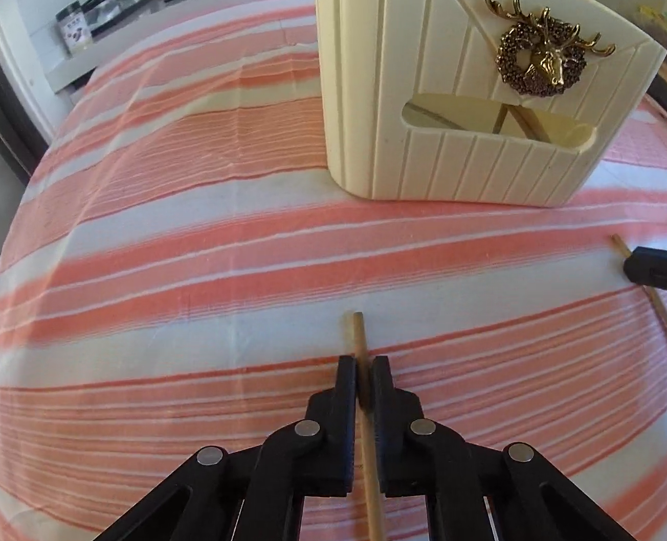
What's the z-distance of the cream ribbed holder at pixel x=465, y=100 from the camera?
102 mm.
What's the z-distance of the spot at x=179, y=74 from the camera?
258 mm.
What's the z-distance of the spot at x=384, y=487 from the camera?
64 mm.
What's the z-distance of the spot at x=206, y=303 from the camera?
138 mm.
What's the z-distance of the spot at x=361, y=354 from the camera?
121 mm.
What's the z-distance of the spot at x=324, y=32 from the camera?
95 mm.
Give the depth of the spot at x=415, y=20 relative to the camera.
75 mm.
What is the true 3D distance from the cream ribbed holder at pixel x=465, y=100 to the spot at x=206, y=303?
141 mm.
